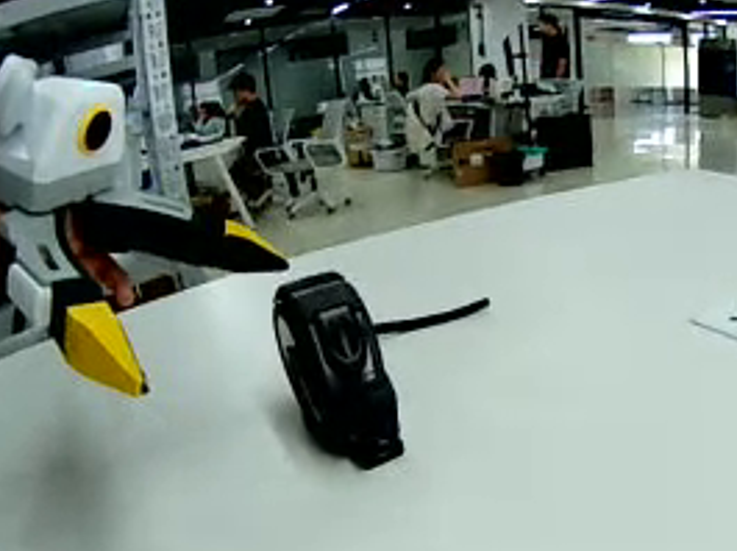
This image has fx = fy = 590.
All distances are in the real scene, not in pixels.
(1) Q: distance between the spot at <535, 123> and the spot at <501, 82>? Answer in a sentence.
Solution: From the spot at <535, 123> to the spot at <501, 82> it is 0.774 m.
(2) Let me know the depth of the spot at <488, 382>. Answer in a sentence.
Solution: The spot at <488, 382> has a depth from the camera of 0.360 m.
(3) Of the spot at <565, 237> and the spot at <501, 82>, which has the smaller depth? Answer in a sentence.
Solution: Measured from the camera, the closer of the spot at <565, 237> and the spot at <501, 82> is the spot at <565, 237>.
(4) Is the spot at <112, 374> more than 0.1 m from where the picture was taken? (yes/no)
Solution: Yes.
(5) How far is the spot at <590, 148> from where the picture was taken? Answer in a sentence.
Solution: In camera coordinates, the spot at <590, 148> has a depth of 4.905 m.
(6) Say the depth of the spot at <535, 123>. Answer in a sentence.
Solution: Measured from the camera, the spot at <535, 123> is 4.875 m away.
